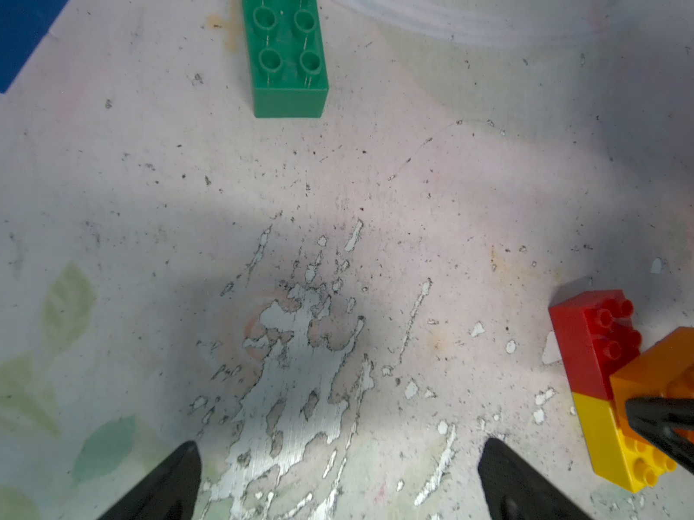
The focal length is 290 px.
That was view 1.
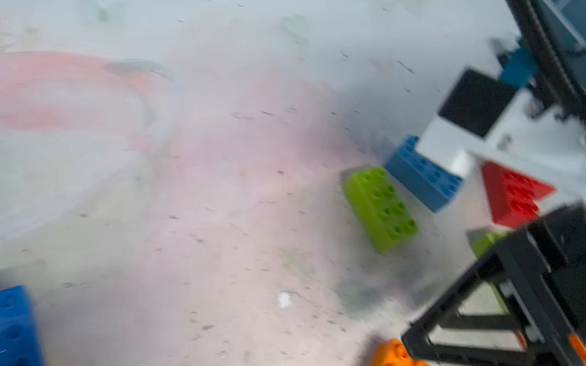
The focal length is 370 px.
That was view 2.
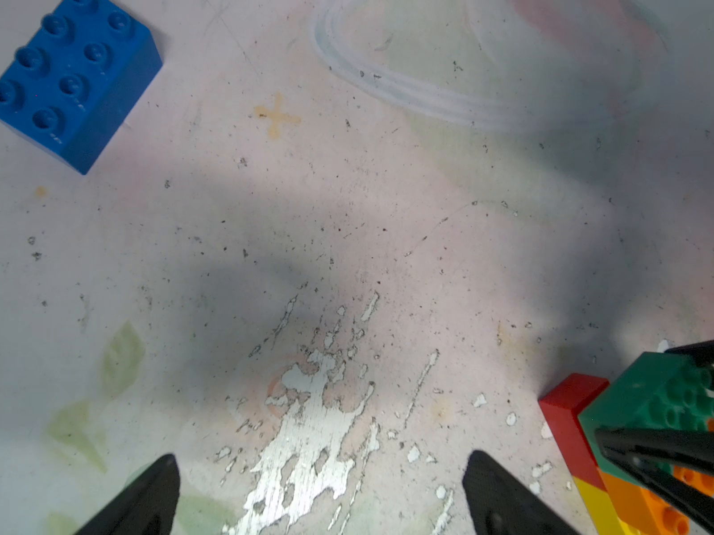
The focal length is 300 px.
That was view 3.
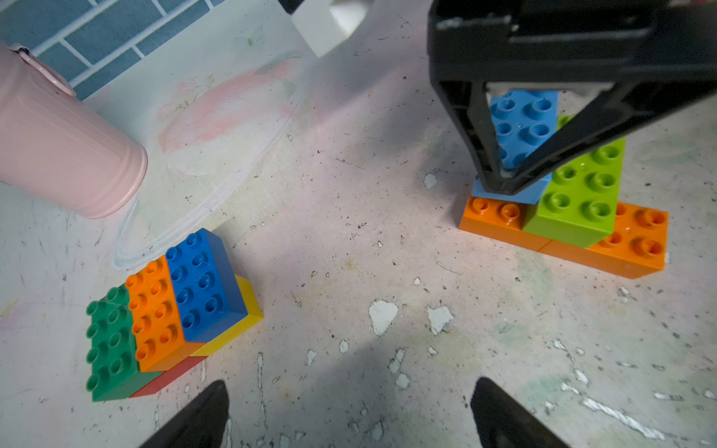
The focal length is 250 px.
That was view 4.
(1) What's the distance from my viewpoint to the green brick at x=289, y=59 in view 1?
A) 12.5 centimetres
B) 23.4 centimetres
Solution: A) 12.5 centimetres
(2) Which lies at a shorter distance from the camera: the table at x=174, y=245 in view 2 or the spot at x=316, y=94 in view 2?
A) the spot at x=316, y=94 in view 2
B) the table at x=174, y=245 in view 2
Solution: B) the table at x=174, y=245 in view 2
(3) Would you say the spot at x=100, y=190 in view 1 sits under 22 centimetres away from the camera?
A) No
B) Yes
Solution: B) Yes
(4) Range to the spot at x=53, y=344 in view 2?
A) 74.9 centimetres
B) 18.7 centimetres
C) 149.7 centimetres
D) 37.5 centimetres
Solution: B) 18.7 centimetres
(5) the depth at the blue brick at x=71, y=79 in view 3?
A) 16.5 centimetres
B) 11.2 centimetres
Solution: B) 11.2 centimetres
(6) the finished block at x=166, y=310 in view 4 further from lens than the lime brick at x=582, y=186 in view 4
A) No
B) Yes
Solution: B) Yes
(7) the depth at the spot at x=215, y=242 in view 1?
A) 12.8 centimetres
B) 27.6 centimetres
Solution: A) 12.8 centimetres
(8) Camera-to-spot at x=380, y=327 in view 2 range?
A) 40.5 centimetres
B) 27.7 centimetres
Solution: B) 27.7 centimetres
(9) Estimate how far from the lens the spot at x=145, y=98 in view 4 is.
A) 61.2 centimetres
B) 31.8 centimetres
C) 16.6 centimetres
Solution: B) 31.8 centimetres
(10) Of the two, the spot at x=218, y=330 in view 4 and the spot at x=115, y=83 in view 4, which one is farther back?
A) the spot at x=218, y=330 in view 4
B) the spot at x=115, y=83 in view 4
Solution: B) the spot at x=115, y=83 in view 4
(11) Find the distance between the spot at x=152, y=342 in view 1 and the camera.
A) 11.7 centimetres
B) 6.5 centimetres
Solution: A) 11.7 centimetres
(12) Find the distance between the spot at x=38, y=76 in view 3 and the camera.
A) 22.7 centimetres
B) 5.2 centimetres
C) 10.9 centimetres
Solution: C) 10.9 centimetres
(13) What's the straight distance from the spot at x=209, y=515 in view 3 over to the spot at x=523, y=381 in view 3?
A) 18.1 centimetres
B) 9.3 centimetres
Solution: A) 18.1 centimetres
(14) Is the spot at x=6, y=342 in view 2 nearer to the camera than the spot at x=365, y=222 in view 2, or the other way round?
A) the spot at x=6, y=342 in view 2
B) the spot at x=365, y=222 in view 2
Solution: A) the spot at x=6, y=342 in view 2
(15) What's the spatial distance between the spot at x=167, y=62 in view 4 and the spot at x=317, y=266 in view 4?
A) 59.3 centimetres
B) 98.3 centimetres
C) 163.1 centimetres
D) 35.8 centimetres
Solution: D) 35.8 centimetres
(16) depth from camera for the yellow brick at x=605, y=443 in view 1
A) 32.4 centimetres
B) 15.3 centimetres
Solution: B) 15.3 centimetres
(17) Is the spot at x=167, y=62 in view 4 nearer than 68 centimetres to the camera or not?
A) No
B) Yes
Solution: B) Yes
